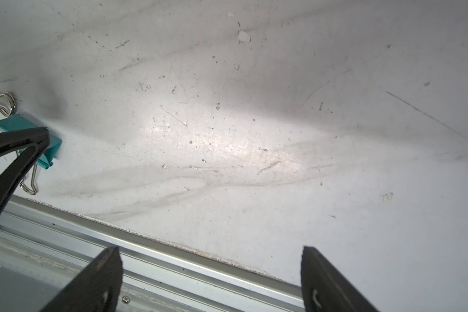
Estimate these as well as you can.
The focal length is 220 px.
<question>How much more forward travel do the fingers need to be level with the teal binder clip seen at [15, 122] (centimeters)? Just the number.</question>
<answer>12.1</answer>
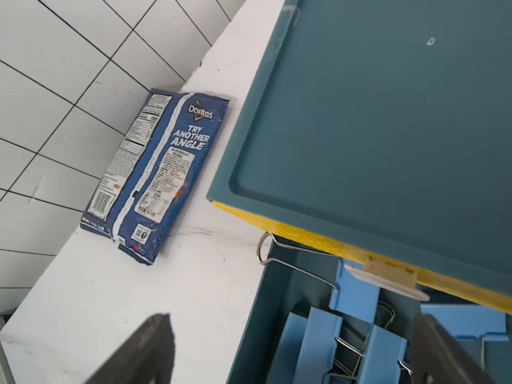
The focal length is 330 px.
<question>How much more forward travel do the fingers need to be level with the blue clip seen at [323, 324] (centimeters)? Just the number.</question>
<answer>10.1</answer>
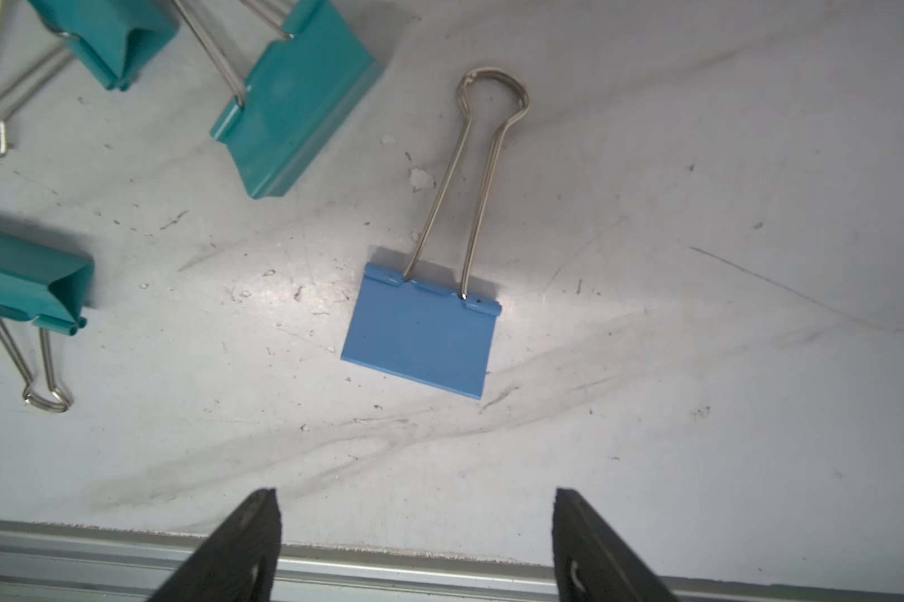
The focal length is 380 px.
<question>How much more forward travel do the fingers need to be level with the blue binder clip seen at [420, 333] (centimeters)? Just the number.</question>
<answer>5.0</answer>
